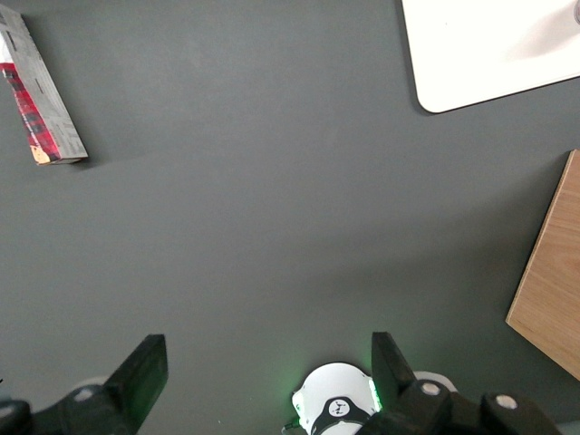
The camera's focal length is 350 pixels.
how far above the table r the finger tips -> 0.486 metres
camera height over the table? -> 0.632 metres
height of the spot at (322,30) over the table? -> 0.000 metres
